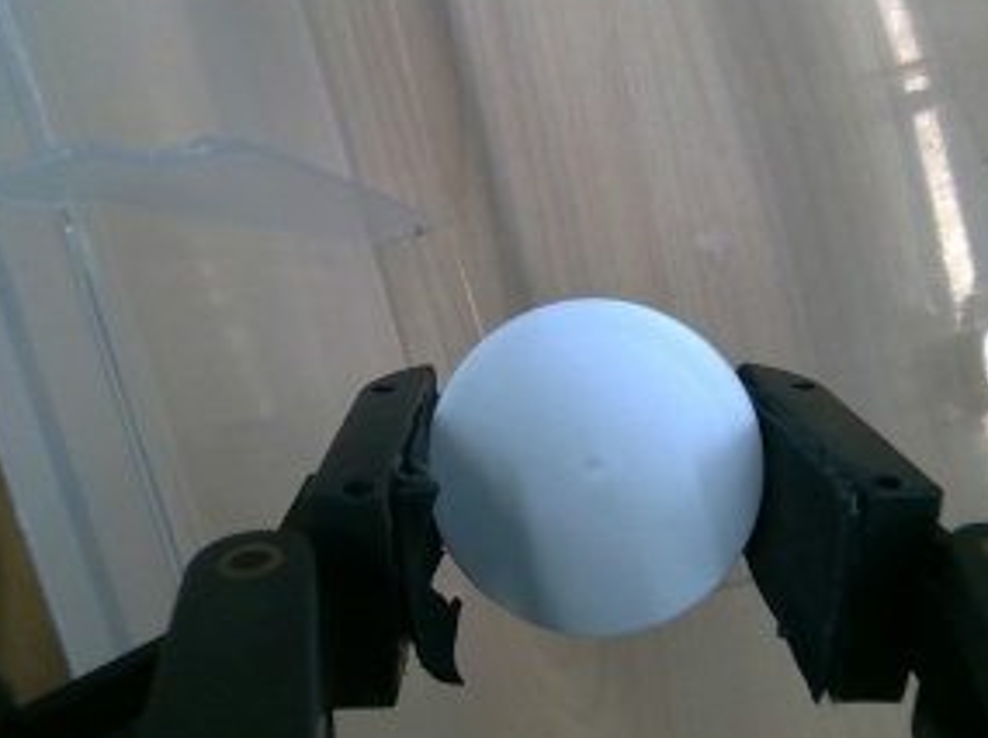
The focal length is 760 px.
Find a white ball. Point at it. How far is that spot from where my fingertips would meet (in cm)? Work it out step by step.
Where the fingertips would meet: pixel (582, 415), depth: about 11.2 cm
White ball: pixel (598, 448), depth: about 8.7 cm
Ahead = object depth - fingertip depth = 8.7 - 11.2 = -2.5 cm
Right of the fingertips: about 0.0 cm
Down from the fingertips: about 0.2 cm
Total distance = sqrt(ahead^2 + right^2 + down^2) = sqrt((-2.5)^2 + 0.0^2 + 0.2^2) = 2.5 cm
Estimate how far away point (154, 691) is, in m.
0.053
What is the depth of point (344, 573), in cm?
7.3
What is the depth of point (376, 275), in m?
0.161
